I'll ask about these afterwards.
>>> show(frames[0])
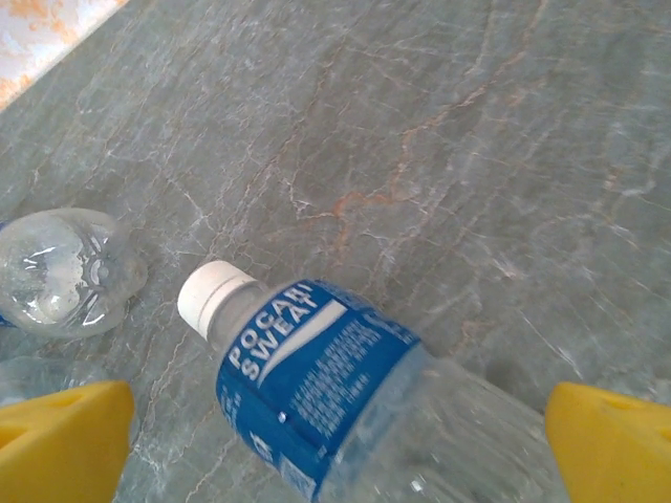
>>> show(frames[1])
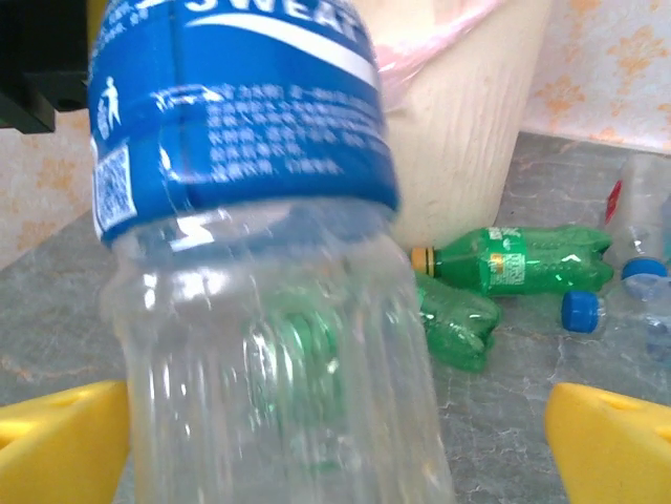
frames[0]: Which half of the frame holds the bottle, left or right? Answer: Left
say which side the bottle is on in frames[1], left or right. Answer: Right
